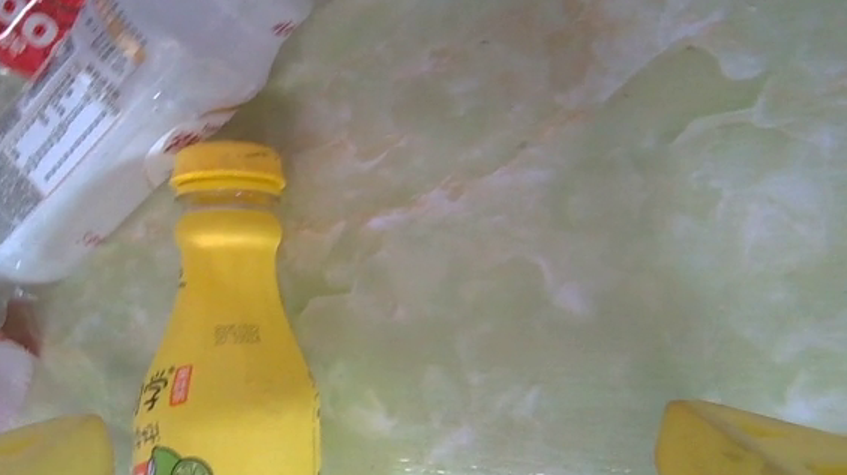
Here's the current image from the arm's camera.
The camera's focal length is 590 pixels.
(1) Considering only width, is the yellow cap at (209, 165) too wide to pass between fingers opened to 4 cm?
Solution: no
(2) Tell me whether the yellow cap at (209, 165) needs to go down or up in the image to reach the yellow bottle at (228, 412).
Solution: down
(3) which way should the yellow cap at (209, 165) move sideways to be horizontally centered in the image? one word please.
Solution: right
